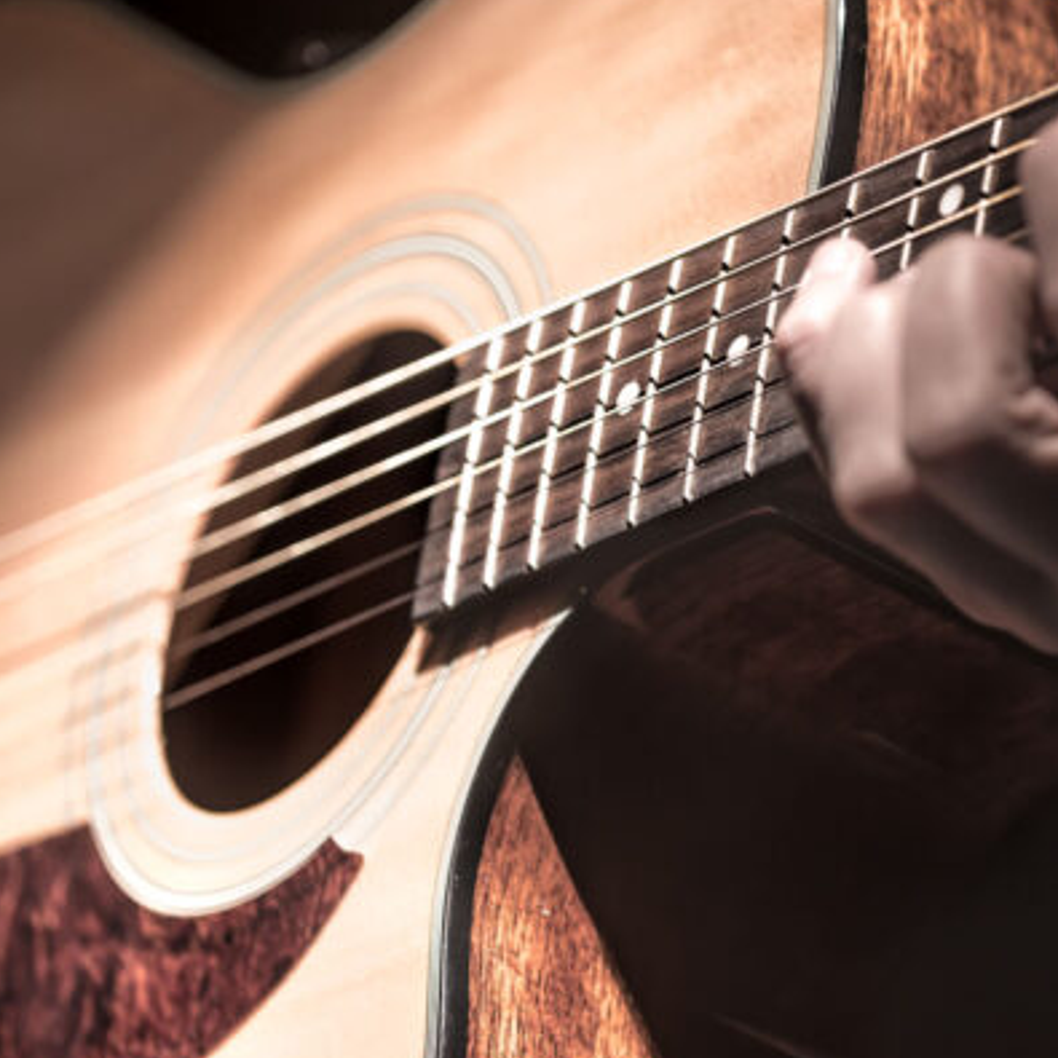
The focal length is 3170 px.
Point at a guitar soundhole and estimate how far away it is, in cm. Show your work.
Location: (306, 603)
Opposite edges: (204, 807), (408, 336)
Apparent span = sqrt((408 - 204)**2 + (807 - 336)**2) = 513 px
True span ~ 11.3 cm
Depth = focal length * true span / apparent span = 3170 * 11.3 / 513 = 69.8 cm
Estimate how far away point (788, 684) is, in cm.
61.6
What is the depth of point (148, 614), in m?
0.697
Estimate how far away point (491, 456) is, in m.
0.611
